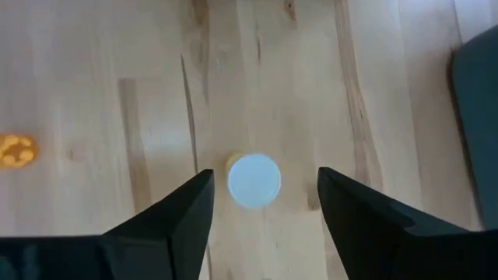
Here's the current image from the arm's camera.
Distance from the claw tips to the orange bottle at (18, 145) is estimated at 0.158 metres.
